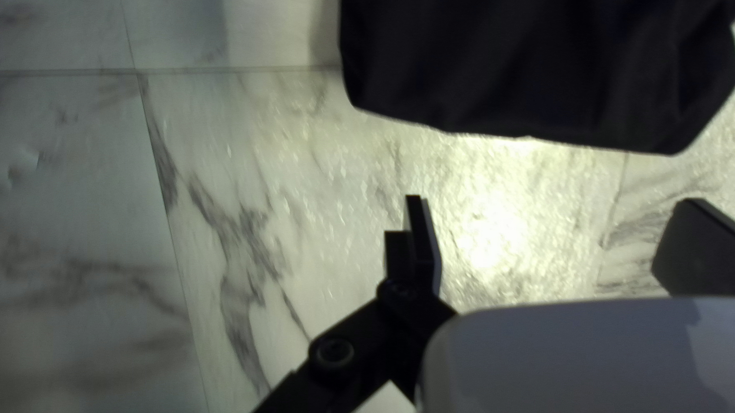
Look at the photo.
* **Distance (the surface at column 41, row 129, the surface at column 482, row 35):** 24 cm.
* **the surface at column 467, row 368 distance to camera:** 7 cm.
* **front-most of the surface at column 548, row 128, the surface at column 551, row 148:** The surface at column 548, row 128.
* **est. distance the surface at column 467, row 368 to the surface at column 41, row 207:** 26 cm.
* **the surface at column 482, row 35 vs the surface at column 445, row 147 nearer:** The surface at column 482, row 35.
